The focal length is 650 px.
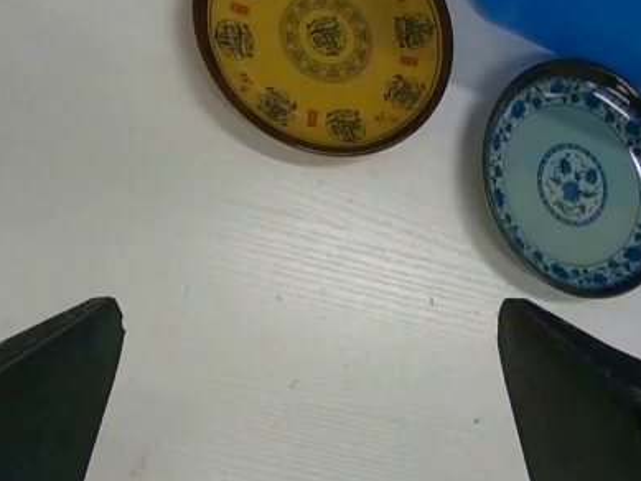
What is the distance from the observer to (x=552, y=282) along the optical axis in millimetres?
370

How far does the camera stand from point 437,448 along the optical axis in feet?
1.16

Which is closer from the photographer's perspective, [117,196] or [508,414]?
[117,196]

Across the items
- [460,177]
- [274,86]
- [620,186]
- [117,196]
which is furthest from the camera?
[620,186]

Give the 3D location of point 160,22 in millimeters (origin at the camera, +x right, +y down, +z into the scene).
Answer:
(-84, -115, 341)

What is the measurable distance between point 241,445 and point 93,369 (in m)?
0.21

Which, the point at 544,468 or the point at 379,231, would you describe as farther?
the point at 379,231

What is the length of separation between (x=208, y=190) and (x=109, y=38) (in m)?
0.09

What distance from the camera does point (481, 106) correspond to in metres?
0.39

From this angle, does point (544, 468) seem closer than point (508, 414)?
Yes

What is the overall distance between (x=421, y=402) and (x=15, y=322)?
0.688 feet

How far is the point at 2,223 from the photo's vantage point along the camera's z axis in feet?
1.00

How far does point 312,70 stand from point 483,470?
0.802 feet

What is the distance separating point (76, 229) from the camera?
12.36 inches

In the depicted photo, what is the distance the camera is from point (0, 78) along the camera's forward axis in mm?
314

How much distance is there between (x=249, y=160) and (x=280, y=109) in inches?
1.28

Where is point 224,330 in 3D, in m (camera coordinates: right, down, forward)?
(-0.048, 0.045, 0.328)

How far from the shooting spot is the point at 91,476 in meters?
0.30

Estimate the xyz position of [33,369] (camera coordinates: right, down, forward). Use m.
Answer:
(-0.046, 0.021, 0.106)

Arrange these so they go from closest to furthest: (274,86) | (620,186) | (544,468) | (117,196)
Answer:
(544,468), (117,196), (274,86), (620,186)

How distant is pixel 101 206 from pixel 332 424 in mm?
161

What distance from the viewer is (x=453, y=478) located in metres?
0.35

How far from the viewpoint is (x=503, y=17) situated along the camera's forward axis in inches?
15.38
